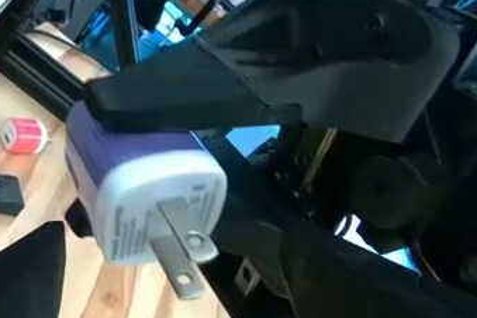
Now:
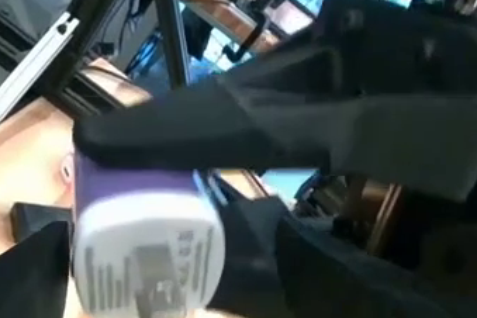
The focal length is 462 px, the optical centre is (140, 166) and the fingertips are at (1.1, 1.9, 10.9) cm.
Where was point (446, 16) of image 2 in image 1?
out of view
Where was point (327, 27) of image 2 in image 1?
out of view
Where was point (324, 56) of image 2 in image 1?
[282, 18]
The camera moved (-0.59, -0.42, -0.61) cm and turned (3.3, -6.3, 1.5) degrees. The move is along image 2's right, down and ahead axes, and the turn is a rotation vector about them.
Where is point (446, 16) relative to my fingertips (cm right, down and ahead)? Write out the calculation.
Match in image 1: out of view, so can't triangulate
Depth ≈ 9.0 cm
Right of the camera = (x - centre x) * depth / focal length = (446 - 140) * 9.0 / 462 = 6.0 cm
Down from the camera = (y - centre y) * depth / focal length = (16 - 166) * 9.0 / 462 = -2.9 cm
From the fingertips = (right, down, depth) - fingertips = (6.0, -2.9, 9.0) - (1.1, 1.9, 10.9) = (4.9, -4.8, -1.9) cm
If I closed now, would that point be between the fingertips? no
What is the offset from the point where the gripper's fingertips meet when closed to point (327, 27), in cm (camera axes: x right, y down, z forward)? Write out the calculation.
Match in image 1: out of view, so can't triangulate
Depth ≈ 11.8 cm
Right of the camera = (x - centre x) * depth / focal length = (327 - 140) * 11.8 / 462 = 4.8 cm
Down from the camera = (y - centre y) * depth / focal length = (27 - 166) * 11.8 / 462 = -3.6 cm
From the fingertips = (right, down, depth) - fingertips = (4.8, -3.6, 11.8) - (1.1, 1.9, 10.9) = (3.7, -5.5, 0.9) cm
If I closed now, would that point be between the fingertips? no
